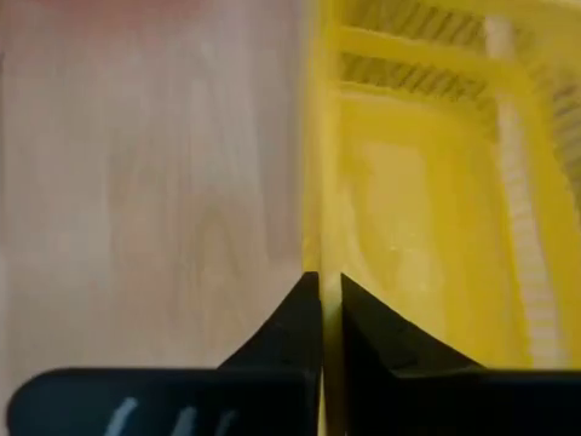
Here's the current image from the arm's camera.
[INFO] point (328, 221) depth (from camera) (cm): 10.0
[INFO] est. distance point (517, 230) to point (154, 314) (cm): 18.7
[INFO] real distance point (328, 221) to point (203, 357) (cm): 15.1
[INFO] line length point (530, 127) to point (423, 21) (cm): 7.0
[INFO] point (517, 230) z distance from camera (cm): 18.7
